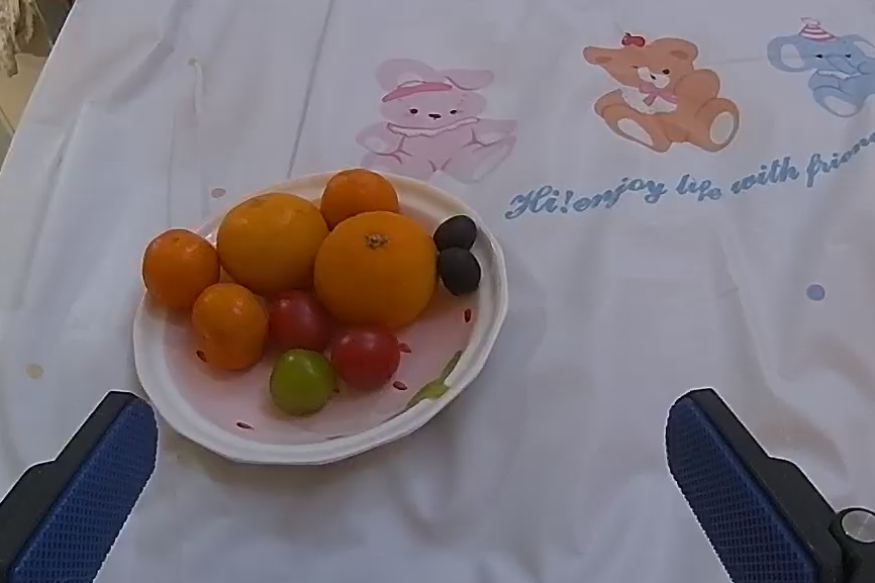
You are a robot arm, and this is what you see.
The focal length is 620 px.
| the green fruit at (303, 379) range from camera | 280 mm. |
| the red tomato at (365, 357) real width | 33 mm. |
| viewer distance to the white plate | 286 mm. |
| distance from the green fruit at (303, 379) to the red tomato at (365, 357) | 31 mm. |
